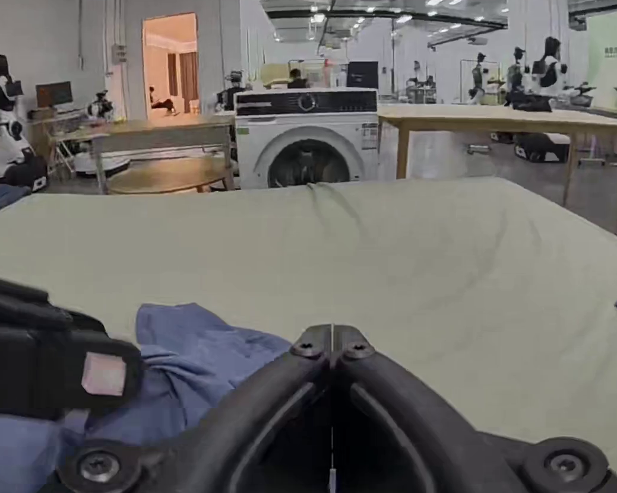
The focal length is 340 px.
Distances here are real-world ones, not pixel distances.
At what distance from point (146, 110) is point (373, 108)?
19.661ft

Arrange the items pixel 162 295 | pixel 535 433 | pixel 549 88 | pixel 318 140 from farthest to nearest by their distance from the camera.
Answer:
1. pixel 549 88
2. pixel 318 140
3. pixel 162 295
4. pixel 535 433

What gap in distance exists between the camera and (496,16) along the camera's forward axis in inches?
238.05

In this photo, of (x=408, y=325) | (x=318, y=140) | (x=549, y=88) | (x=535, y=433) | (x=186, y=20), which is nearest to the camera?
(x=535, y=433)

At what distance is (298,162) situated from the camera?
4.504 ft

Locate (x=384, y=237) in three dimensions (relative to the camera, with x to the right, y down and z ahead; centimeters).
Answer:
(14.5, -1.5, 63.9)

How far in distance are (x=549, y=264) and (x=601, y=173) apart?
3907mm

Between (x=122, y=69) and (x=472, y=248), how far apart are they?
6773 millimetres

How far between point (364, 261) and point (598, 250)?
48.4cm

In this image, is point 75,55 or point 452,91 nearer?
point 75,55

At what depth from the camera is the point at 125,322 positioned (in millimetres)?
430

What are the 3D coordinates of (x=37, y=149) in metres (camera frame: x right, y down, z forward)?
(-3.728, -1.101, 3.518)

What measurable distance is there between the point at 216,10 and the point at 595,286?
259.78 inches

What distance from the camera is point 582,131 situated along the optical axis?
124.3 centimetres

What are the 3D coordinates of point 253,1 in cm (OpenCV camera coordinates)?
(-127.7, -510.4, 578.6)

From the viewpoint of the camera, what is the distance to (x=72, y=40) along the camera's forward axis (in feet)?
13.965

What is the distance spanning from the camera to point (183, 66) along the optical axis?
583.1 cm

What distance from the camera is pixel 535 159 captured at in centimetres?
334.7

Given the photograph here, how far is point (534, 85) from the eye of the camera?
10.891 feet

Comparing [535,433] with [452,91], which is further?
[452,91]

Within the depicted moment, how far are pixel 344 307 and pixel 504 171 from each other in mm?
3492

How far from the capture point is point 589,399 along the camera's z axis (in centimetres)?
25.7

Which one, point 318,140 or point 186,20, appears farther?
point 186,20
